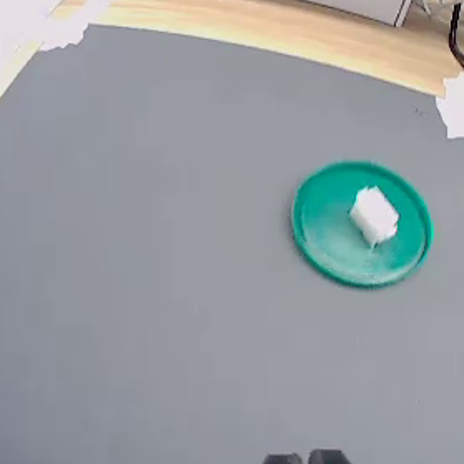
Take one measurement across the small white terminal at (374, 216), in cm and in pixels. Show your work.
Physical size ≈ 3.3 cm
Endpoints: (357, 192), (390, 238)
Apparent size = √((390 - 357)² + (238 - 192)²) = 57 px
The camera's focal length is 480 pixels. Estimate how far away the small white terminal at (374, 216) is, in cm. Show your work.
Depth = focal length · physical size / apparent size = 480 · 3.3 / 57 = 27.8 cm
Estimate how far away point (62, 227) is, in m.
0.250
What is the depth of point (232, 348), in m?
0.231
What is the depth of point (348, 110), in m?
0.341
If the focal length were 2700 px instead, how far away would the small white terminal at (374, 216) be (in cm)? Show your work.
Depth = focal length · physical size / apparent size = 2700 · 3.3 / 57 = 156.3 cm
